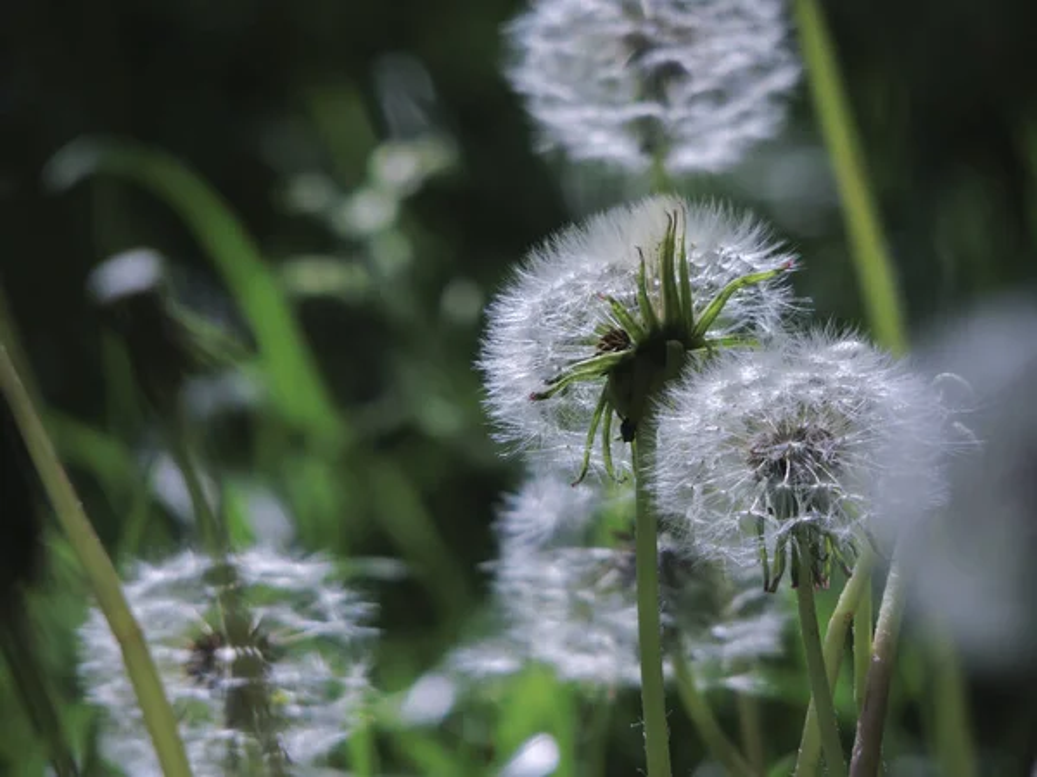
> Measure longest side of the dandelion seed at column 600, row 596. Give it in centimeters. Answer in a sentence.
It measures roughly 4.9 cm.
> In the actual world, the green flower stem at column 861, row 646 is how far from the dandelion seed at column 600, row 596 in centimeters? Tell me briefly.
Just about 7.6 cm.
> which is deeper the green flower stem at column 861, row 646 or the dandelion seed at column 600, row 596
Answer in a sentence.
The dandelion seed, it's more distant.
